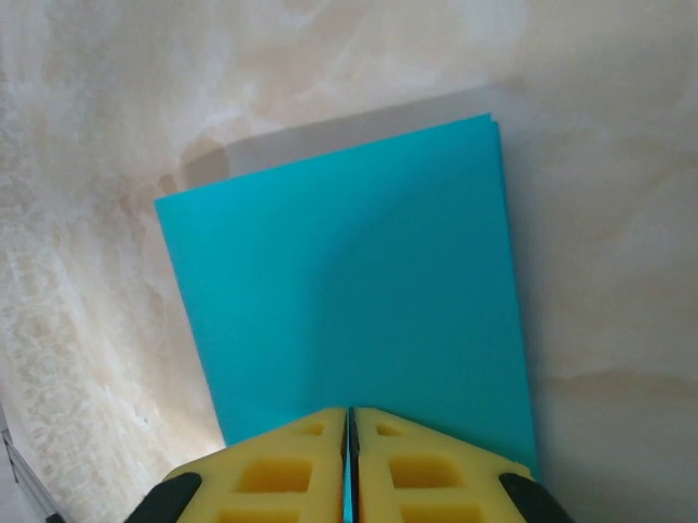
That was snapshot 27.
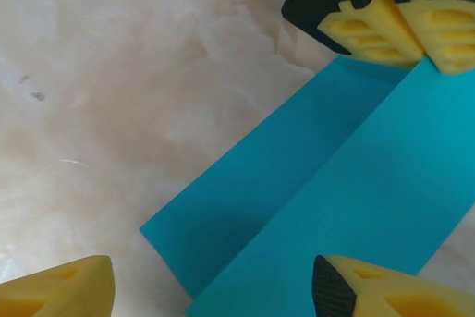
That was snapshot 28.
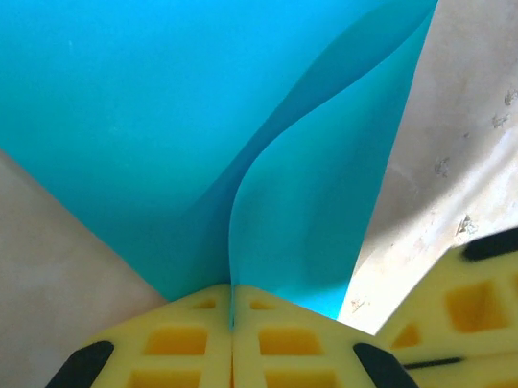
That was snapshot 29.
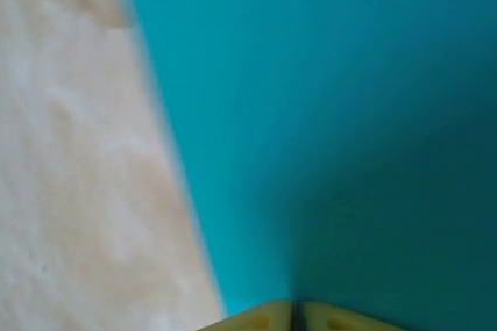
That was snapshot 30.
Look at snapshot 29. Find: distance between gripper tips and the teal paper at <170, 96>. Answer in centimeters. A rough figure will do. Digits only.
5
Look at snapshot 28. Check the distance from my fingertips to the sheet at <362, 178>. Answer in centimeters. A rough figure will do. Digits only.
6
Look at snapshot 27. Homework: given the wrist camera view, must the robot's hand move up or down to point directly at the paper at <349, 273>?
up
